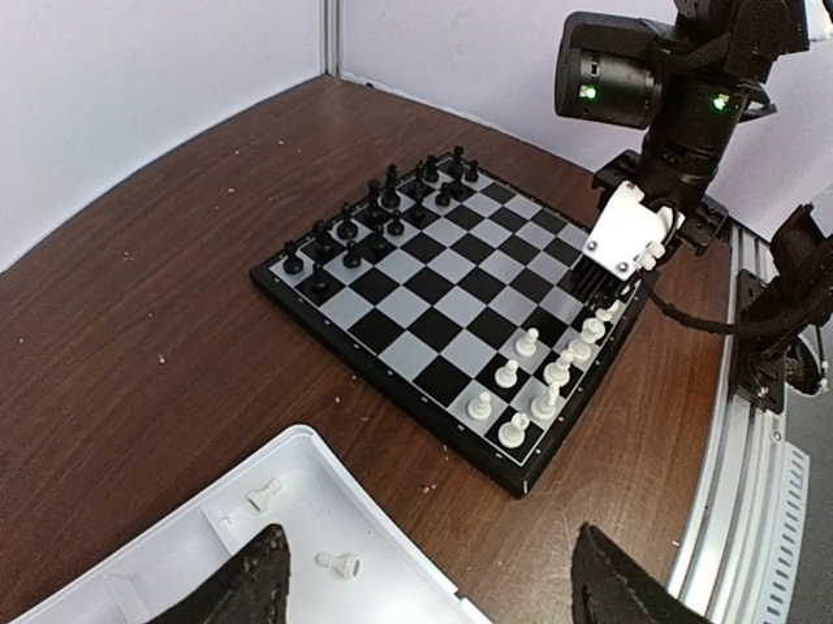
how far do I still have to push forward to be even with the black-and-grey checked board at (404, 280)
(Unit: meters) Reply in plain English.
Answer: Projected onto the approach axis, the distance from the fingertips to the black-and-grey checked board at (404, 280) comes to 0.28 m.
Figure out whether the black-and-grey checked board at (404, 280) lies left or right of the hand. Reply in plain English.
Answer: The black-and-grey checked board at (404, 280) is positioned to the gripper's left.
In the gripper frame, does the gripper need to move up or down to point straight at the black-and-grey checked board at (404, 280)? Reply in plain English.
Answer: To aim directly at the black-and-grey checked board at (404, 280), the end effector must shift, in its own frame, down.
